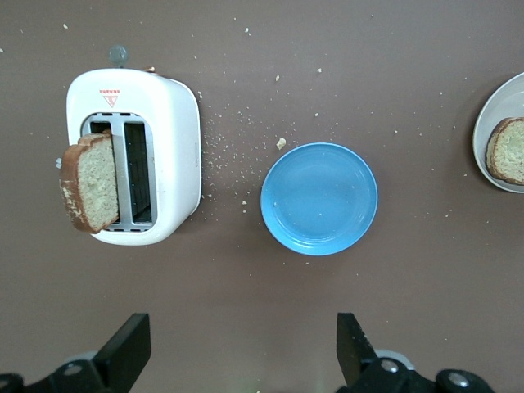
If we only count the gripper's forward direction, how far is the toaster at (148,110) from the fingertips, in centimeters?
22.2 cm
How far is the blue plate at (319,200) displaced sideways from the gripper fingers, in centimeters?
10.6 cm to the right
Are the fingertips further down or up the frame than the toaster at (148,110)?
down
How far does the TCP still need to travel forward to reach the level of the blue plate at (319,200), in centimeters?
39.4 cm
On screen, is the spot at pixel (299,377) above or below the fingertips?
below
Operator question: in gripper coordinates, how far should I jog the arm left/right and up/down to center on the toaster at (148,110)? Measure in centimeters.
12.7 cm to the left and 14.9 cm up
